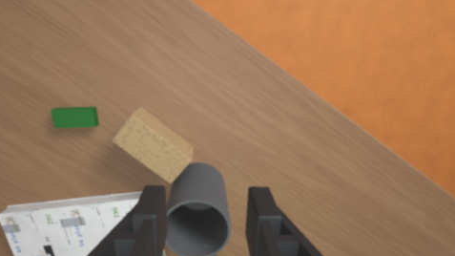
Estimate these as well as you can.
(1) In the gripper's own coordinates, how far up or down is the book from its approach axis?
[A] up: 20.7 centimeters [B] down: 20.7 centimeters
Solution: B
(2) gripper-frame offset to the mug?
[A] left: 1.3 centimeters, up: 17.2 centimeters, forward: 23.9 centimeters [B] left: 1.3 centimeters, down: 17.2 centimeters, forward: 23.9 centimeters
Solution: B
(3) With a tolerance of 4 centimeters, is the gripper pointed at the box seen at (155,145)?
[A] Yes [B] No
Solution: B
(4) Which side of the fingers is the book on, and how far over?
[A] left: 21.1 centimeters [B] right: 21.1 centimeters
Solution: A
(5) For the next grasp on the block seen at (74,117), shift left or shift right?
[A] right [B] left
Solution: B
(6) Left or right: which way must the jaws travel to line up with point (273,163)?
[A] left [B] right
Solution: B
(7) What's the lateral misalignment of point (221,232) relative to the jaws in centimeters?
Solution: Right: 1.8 centimeters
